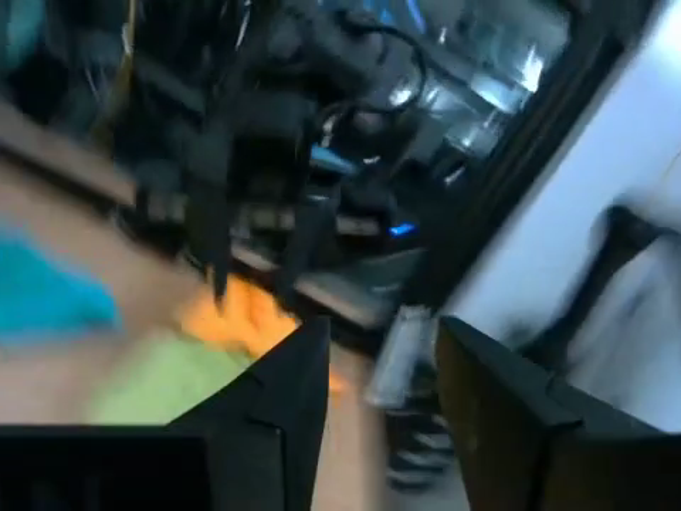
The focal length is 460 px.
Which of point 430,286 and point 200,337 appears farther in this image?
point 430,286

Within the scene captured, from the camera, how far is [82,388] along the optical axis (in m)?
0.39

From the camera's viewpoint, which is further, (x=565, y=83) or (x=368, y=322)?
(x=368, y=322)

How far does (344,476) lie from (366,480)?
1.10 inches

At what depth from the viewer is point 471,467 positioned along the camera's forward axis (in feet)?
0.30

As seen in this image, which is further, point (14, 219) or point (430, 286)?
point (430, 286)

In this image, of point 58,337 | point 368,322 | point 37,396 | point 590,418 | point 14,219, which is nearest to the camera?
point 590,418

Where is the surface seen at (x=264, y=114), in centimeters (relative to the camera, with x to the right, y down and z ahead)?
(-5.0, -9.2, 30.1)

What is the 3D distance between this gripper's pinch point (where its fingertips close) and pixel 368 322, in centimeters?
62.2

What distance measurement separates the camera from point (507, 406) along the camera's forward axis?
0.07 metres

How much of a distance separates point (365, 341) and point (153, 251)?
13.63 inches

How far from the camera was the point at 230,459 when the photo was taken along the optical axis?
0.04 metres

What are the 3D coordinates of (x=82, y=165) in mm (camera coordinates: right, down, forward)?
(-390, -136, 695)

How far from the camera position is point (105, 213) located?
2.231 feet

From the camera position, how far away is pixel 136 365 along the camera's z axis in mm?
402

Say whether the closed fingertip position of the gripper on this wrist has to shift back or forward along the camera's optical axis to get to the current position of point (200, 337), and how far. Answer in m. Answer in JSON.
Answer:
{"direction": "forward", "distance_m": 0.373}

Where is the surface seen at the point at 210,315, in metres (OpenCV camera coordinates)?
(-0.144, 0.067, 0.510)

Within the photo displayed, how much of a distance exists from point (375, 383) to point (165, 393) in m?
0.34

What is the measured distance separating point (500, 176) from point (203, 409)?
2.072 feet

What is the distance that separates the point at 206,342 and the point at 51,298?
0.15 meters

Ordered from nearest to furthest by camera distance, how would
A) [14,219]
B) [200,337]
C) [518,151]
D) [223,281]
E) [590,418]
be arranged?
1. [590,418]
2. [223,281]
3. [200,337]
4. [14,219]
5. [518,151]

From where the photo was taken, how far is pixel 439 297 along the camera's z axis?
68.1 centimetres

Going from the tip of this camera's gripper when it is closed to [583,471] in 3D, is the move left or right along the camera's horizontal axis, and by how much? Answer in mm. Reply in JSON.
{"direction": "right", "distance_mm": 19}

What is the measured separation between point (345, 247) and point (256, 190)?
0.269 feet

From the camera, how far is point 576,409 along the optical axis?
0.204 feet

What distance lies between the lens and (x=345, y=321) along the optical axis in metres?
0.73

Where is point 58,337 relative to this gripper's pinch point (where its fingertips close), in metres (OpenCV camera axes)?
(-0.267, 0.054, 0.307)
